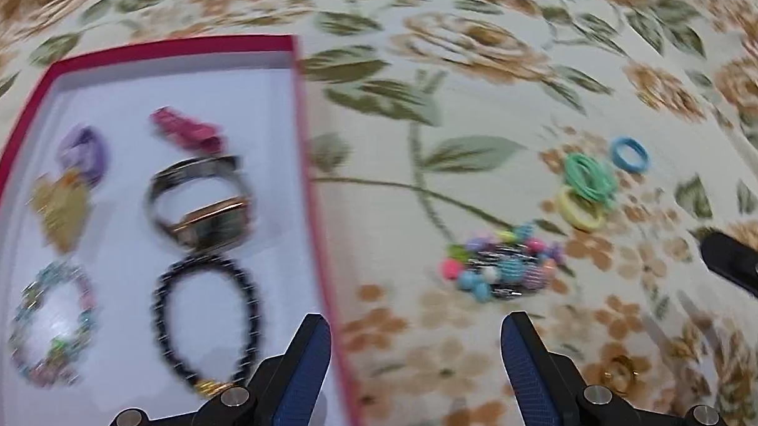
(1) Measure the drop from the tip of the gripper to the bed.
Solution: The tool tip's height over the bed is 5.0 cm.
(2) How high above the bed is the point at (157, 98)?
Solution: Relative to the bed, the height of the point at (157, 98) is 1.6 cm.
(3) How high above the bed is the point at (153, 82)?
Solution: The point at (153, 82) is 1.9 cm above the bed.
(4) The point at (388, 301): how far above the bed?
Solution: Relative to the bed, the height of the point at (388, 301) is 0.0 cm.
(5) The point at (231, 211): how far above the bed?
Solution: Relative to the bed, the height of the point at (231, 211) is 2.5 cm.
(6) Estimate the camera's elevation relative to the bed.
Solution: The camera is 17.6 cm above the bed.
